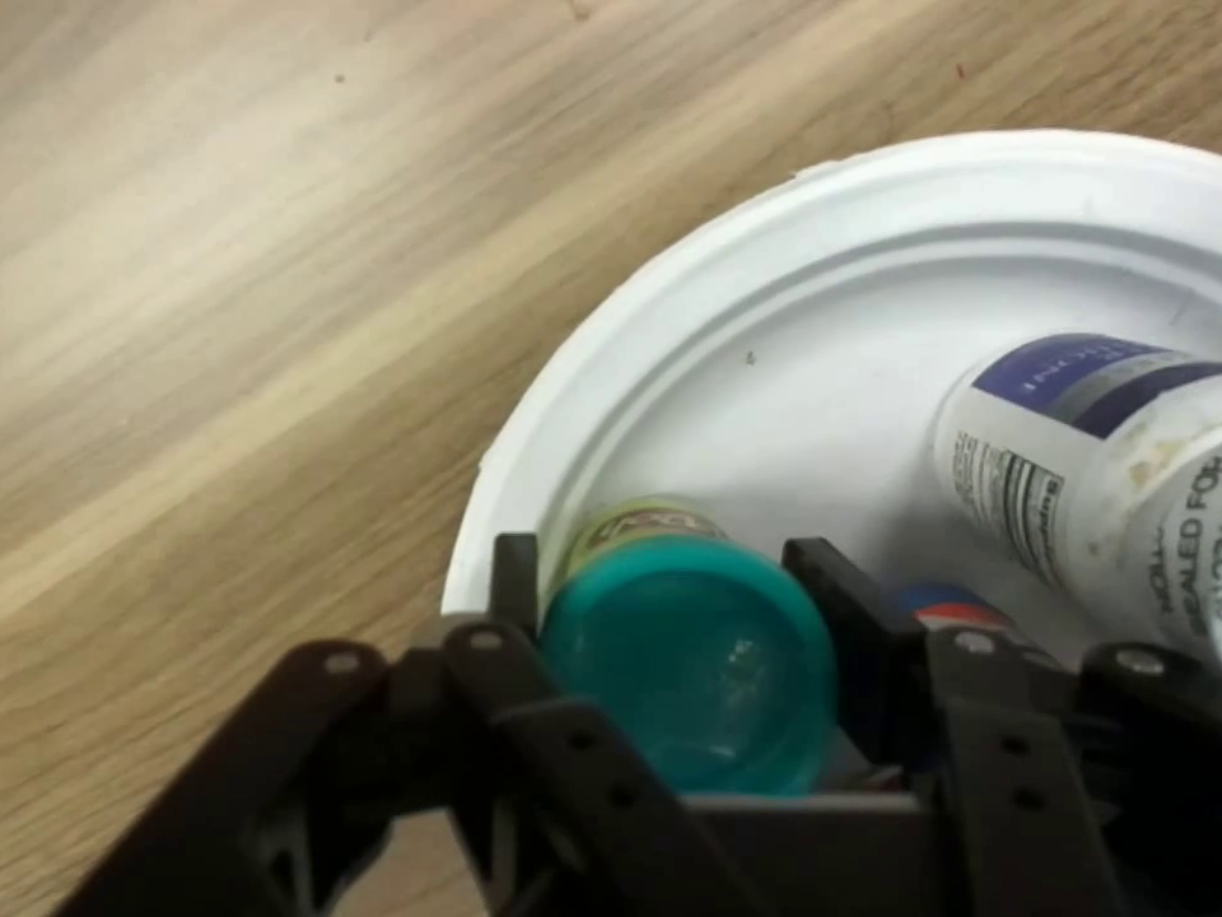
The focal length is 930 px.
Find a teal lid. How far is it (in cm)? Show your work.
Pixel: (686, 638)
Endpoints: (599, 557), (820, 766)
Span in pixels = √((820 - 599)² + (766 - 557)²) = 304 px
True span ≈ 4.8 cm
Depth = focal length × true span / span in pixels = 930 × 4.8 / 304 = 14.7 cm
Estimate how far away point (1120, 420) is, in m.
0.141
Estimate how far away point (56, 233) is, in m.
0.201
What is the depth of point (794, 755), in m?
0.149
